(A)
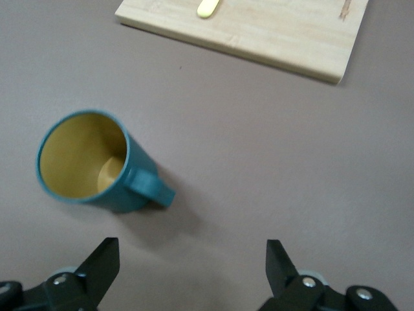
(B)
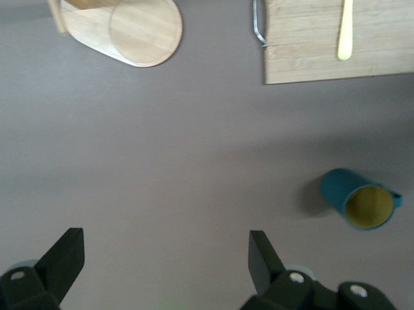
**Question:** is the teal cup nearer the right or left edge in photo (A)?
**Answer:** left

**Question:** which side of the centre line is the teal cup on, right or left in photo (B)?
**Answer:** right

